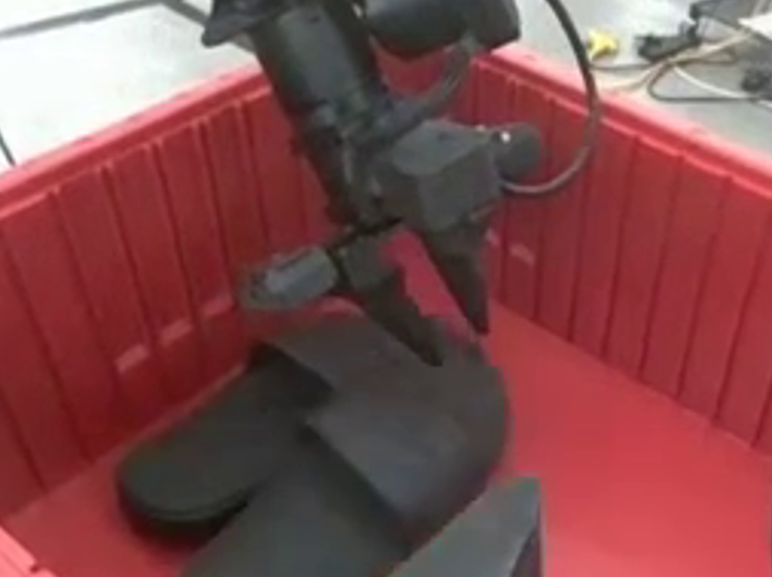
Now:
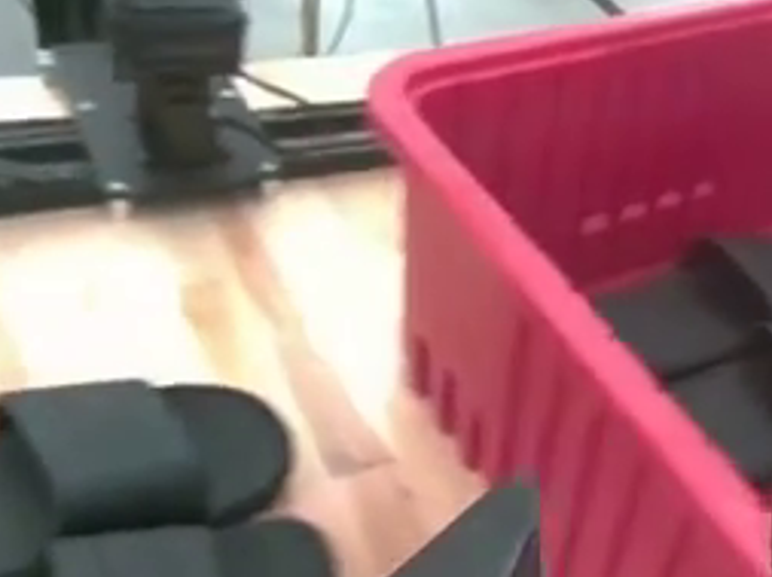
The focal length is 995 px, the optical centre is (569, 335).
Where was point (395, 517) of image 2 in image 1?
out of view
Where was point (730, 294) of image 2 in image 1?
[298, 389]
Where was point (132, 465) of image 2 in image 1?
out of view
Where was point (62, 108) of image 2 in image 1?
out of view
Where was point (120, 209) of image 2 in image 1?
out of view
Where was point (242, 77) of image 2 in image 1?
out of view
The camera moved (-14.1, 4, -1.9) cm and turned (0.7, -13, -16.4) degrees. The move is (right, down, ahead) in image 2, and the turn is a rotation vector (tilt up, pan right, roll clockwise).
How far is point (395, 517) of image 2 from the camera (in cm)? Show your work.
Same point in image 1: out of view, so can't triangulate
Estimated depth ≈ 55.9 cm
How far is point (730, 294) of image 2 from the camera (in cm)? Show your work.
Same point in image 1: (298, 389)
Lens distortion: small
Without the rotation = (298, 389) rotated by (-0.7, 13, 16.4) degrees = (521, 354)
Parallax in x = 521 − 730 = -209 px
Pixels from centre = 521 − 569 = -48 px
Depth = (focal length × move right − pixels from centre × move ahead) ÷ parallax = (995 × (-14.1) − (-48) × (-1.9)) ÷ (-209) = (-14029.5 − 91.2) ÷ (-209) = -14120.7 ÷ (-209) = 67.6 cm
